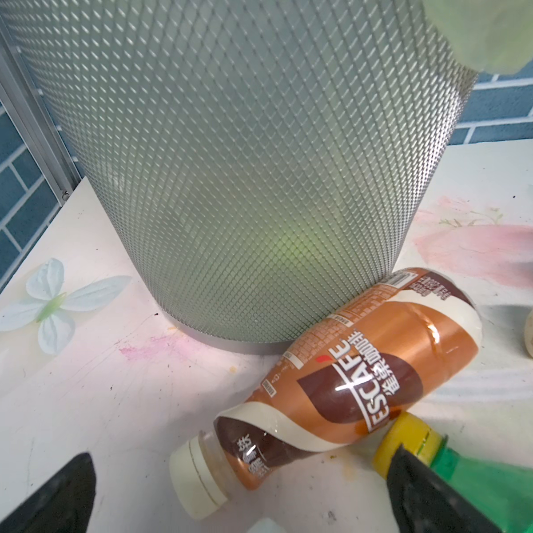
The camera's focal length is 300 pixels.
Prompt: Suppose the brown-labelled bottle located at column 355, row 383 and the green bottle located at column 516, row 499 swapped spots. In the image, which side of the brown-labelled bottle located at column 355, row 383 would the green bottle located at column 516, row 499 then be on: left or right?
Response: Left.

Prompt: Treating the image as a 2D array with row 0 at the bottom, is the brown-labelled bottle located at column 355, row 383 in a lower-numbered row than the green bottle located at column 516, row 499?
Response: No.

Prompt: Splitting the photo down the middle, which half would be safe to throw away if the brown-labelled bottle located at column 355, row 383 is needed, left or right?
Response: Left.

